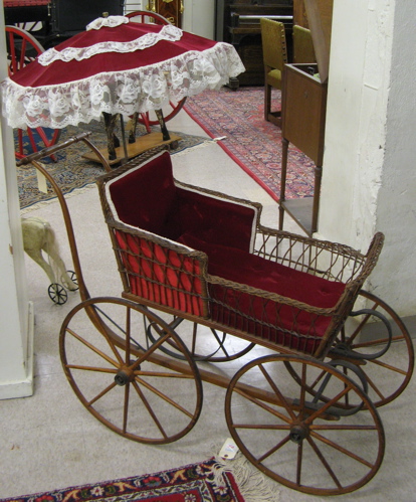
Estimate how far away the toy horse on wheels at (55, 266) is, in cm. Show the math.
Edge pixels: (21, 218), (62, 304)
Actual span: about 40.1 cm
Span in the image = sqrt((62 - 21)^2 + (304 - 218)^2) = 95 px
Focal length: about 630 px
Depth = focal length * actual span / span in the image = 630 * 40.1 / 95 = 265.9 cm
